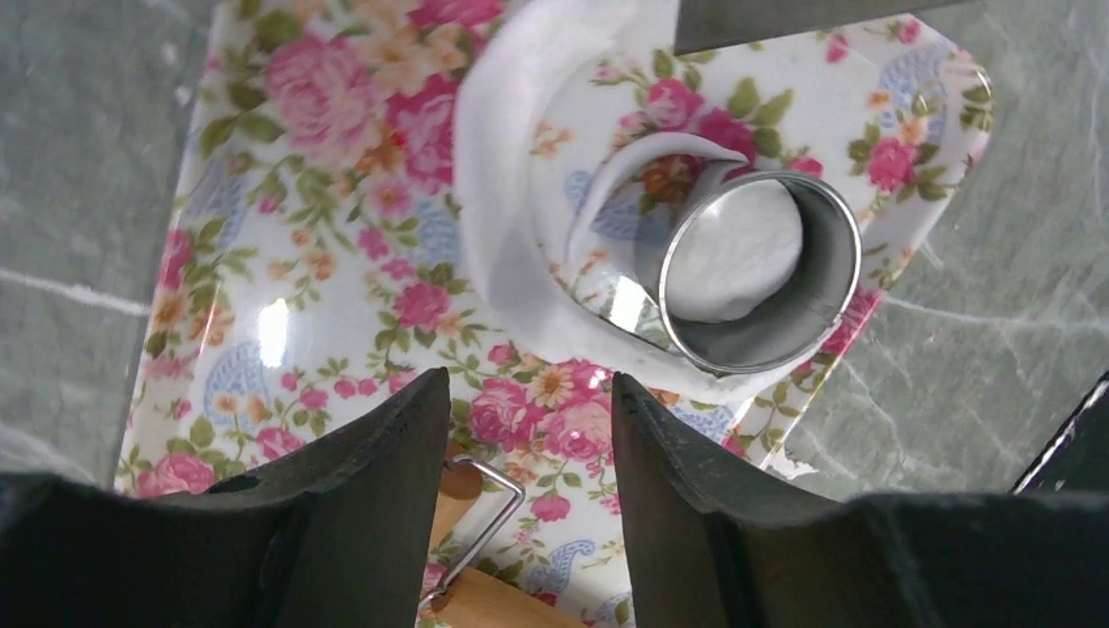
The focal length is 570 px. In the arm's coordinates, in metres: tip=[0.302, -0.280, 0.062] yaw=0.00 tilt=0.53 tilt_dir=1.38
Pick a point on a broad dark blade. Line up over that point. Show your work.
Broad dark blade: at (714, 25)
Where the gripper would land: (521, 328)
Error right in the image ≈ 0.037 m
Error up in the image ≈ 0.084 m
Image right, in the arm's axes = (cos(yaw), sin(yaw)) = (cos(0.00), sin(0.00)) = (1.000, 0.000)
Image up, in the arm's axes = (-sin(yaw), cos(yaw)) = (0.000, 1.000)
Move = error right · image right + error up · image up = 0.037 · (1.000, 0.000) + 0.084 · (0.000, 1.000) = (0.037, 0.084) m
New position = tip + move = (0.302, -0.280) + (0.037, 0.084) = (0.339, -0.196) m
Length of the move = √(0.037² + 0.084²) = 0.092 m
Lined up before moving (within 0.02 m)? 0.092 ≥ 0.02, so no
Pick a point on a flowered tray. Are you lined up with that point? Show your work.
Flowered tray: at (317, 301)
Where the gripper would land: (521, 328)
Error right in the image ≈ -0.066 m
Error up in the image ≈ 0.008 m
Image right, in the arm's axes = (cos(yaw), sin(yaw)) = (cos(0.00), sin(0.00)) = (1.000, 0.000)
Image up, in the arm's axes = (-sin(yaw), cos(yaw)) = (0.000, 1.000)
Move = error right · image right + error up · image up = -0.066 · (1.000, 0.000) + 0.008 · (0.000, 1.000) = (-0.066, 0.008) m
New position = tip + move = (0.302, -0.280) + (-0.066, 0.008) = (0.236, -0.272) m
Length of the move = √((-0.066)² + 0.008²) = 0.066 m
Lined up (within 0.02 m)? 0.066 ≥ 0.02, so no
